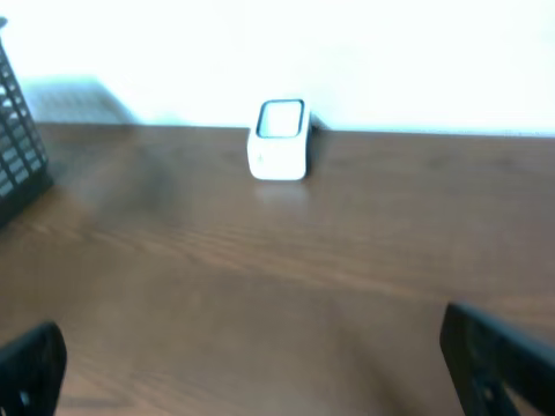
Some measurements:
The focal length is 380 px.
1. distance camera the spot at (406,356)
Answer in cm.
36.0
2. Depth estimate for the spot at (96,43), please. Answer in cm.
72.5
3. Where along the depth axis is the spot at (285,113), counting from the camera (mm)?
596
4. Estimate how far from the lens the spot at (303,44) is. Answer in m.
0.615
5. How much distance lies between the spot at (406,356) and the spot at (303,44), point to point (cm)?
48.5
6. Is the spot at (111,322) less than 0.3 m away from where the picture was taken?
Nope
